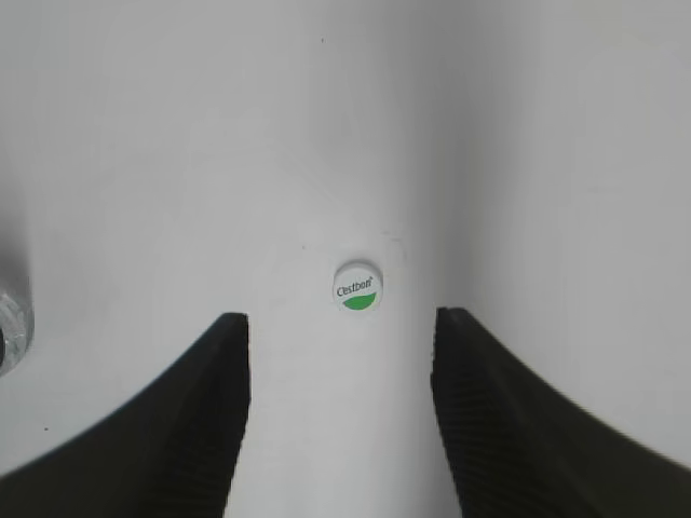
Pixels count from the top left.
Prompt: Estimate the distance from the camera to the point at 358,32. (in millimetres)
Response: Maybe 307 mm.

Prompt: how far away is the point at 441,101 from the camera in this shot
(in millimetres)
Response: About 312 mm.

Prompt: How much distance separates the camera from the cap @ 356,284 in millimetres?
Response: 325 mm.

Prompt: please estimate depth for the point at 555,455
(in millimetres)
Response: About 67 mm.

Prompt: Estimate the distance that separates the cap @ 356,284 and the point at 5,69. (in millimetres)
Response: The distance is about 246 mm.

Prompt: Quick one: depth of the point at 5,69 in millimetres?
Response: 318 mm or so.

Prompt: Find which of the point at 82,455 and the point at 132,207 lies farther from the camera.
Response: The point at 132,207, I'd say.

Prompt: Is the point at 380,50 at less than 200 mm from the camera? True or false?
Response: false

